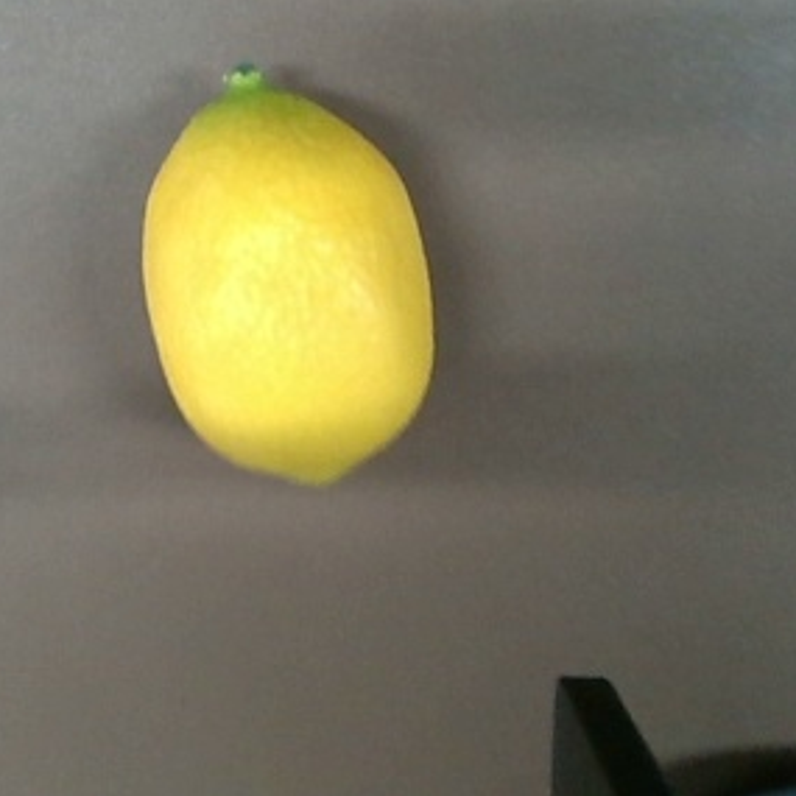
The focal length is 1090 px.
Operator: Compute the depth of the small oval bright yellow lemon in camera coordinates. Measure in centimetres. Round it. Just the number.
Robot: 21
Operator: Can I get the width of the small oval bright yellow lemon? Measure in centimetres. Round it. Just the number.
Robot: 6
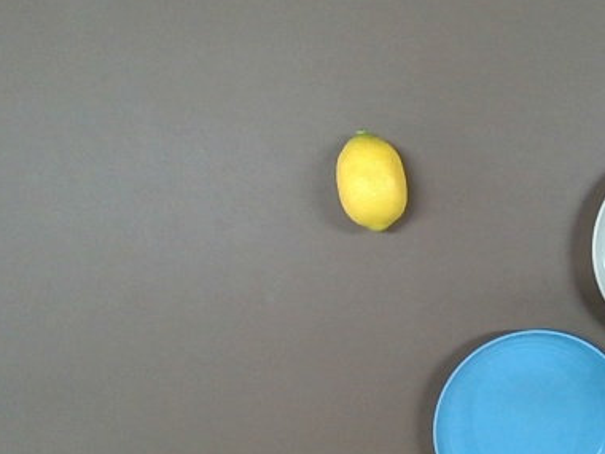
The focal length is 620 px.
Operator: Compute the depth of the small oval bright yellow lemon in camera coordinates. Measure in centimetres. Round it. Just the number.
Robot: 54
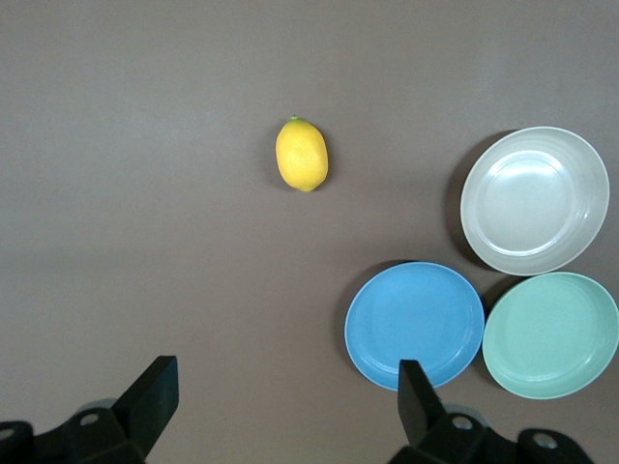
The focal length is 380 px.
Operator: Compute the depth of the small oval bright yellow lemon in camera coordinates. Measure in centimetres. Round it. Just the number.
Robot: 44
